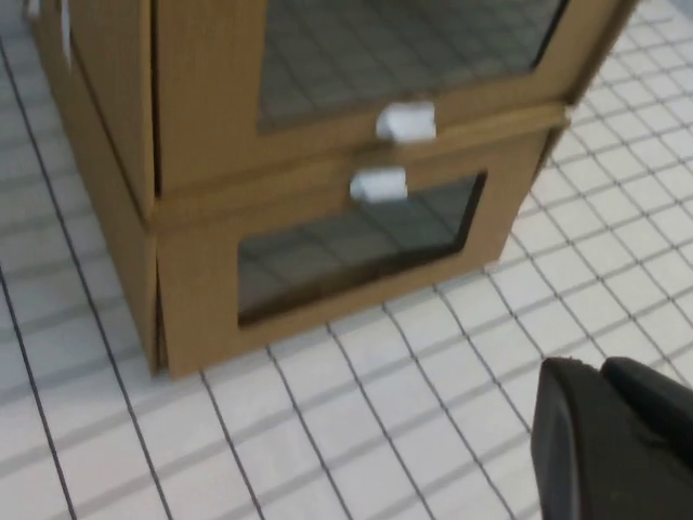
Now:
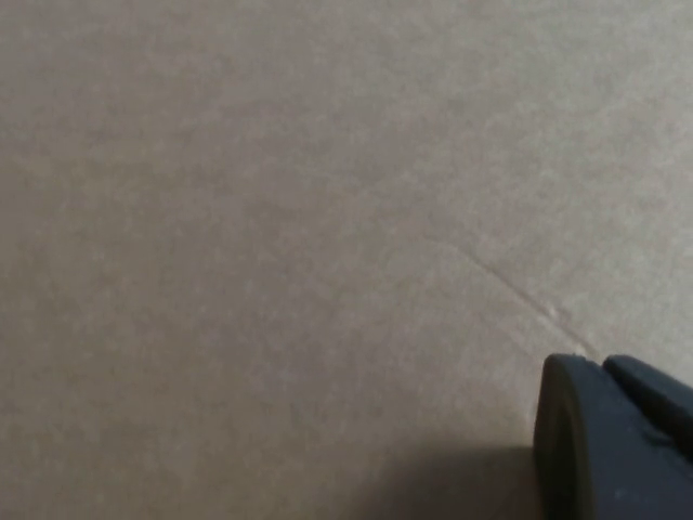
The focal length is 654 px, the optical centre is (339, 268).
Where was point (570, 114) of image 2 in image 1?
out of view
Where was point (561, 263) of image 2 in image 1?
out of view
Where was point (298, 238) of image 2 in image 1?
out of view
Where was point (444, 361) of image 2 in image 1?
out of view
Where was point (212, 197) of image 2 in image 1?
out of view
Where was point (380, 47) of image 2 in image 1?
out of view
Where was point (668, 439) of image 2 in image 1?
on the gripper
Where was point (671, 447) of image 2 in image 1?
on the gripper
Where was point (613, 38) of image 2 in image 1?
out of view
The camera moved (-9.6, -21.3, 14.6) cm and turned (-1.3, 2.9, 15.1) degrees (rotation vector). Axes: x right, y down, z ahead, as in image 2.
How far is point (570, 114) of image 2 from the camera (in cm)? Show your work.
Match in image 1: out of view, so can't triangulate
Depth ≈ 20.3 cm
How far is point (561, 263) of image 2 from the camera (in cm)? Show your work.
Match in image 1: out of view, so can't triangulate
Depth ≈ 16.6 cm
